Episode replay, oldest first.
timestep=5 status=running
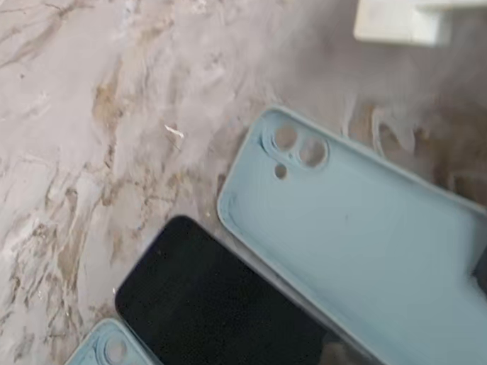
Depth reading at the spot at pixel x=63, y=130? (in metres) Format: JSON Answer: {"result_m": 0.373}
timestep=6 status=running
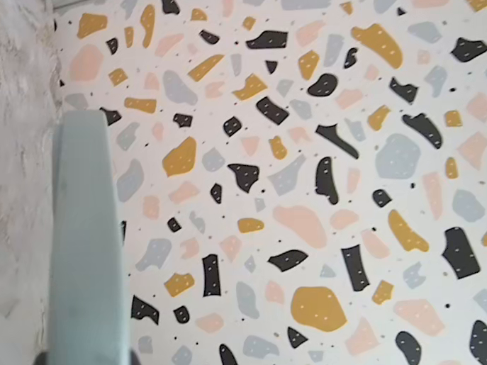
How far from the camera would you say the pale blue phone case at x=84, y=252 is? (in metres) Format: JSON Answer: {"result_m": 0.074}
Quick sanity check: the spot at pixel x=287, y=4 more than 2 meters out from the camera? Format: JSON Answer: {"result": false}
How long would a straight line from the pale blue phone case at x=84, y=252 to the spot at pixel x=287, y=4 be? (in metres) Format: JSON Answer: {"result_m": 0.729}
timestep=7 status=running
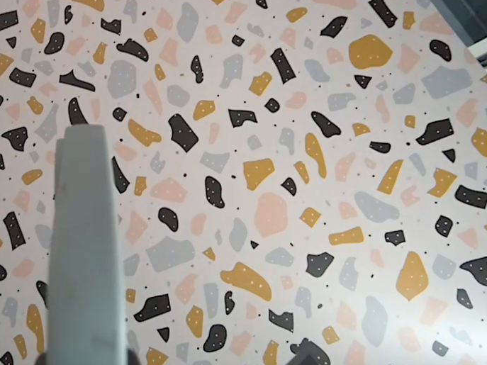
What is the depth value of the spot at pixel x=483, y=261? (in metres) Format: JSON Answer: {"result_m": 0.864}
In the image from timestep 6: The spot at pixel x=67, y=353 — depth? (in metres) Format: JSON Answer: {"result_m": 0.068}
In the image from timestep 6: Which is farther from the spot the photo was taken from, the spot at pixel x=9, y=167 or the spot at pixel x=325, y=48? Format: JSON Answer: {"result": "spot at pixel x=325, y=48"}
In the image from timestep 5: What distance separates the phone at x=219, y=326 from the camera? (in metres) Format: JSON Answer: {"result_m": 0.284}
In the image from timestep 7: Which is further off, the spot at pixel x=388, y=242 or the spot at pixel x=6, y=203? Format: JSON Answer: {"result": "spot at pixel x=388, y=242"}
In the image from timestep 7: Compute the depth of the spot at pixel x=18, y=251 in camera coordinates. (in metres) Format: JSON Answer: {"result_m": 0.711}
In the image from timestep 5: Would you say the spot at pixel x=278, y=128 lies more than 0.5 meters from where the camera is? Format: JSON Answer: {"result": false}
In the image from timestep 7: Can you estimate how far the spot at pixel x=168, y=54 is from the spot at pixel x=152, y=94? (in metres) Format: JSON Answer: {"result_m": 0.069}
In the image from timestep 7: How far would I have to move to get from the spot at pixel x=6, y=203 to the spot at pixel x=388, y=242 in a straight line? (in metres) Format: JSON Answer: {"result_m": 0.588}
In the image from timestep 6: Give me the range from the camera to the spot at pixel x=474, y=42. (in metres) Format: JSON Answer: {"result_m": 0.766}
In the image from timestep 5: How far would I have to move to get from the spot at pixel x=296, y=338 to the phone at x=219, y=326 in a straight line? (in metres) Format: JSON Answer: {"result_m": 0.039}
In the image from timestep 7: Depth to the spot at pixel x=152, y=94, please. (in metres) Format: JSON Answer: {"result_m": 0.775}
